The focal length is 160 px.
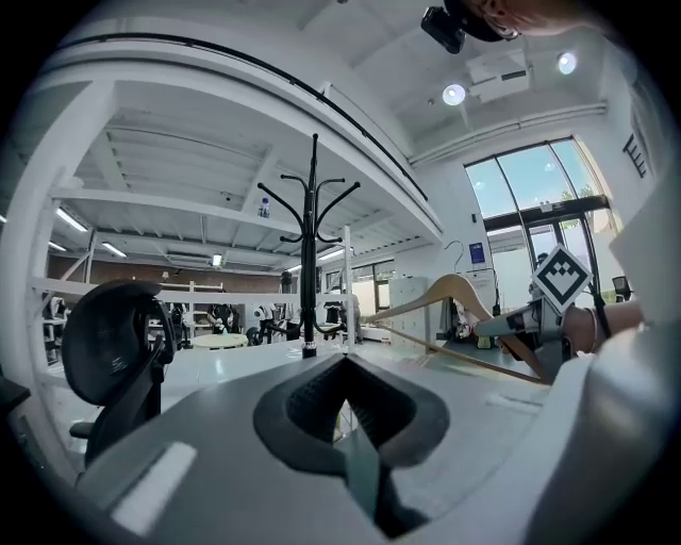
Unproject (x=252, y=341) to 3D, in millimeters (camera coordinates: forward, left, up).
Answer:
(1415, 895, -704)

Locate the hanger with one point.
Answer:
[453, 294]

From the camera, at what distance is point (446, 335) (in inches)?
122.74

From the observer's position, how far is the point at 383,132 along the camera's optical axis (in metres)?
3.001

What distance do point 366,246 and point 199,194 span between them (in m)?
4.037

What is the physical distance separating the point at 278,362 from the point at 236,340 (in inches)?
81.89

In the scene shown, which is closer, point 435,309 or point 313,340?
point 313,340

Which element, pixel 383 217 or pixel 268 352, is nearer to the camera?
pixel 268 352

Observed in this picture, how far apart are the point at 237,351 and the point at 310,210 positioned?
1.220m

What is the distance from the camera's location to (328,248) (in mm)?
1357

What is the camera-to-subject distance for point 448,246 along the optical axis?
338.9 cm

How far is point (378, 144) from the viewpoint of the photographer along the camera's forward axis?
2284 mm

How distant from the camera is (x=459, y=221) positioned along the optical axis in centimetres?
323.4

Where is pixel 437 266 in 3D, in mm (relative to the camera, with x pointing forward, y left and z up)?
(3538, -2308, 107)

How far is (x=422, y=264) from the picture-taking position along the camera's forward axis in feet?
12.465

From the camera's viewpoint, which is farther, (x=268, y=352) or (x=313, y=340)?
(x=268, y=352)

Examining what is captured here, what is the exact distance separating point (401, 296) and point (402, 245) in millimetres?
1390

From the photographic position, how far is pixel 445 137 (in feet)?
9.921

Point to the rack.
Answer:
(311, 250)
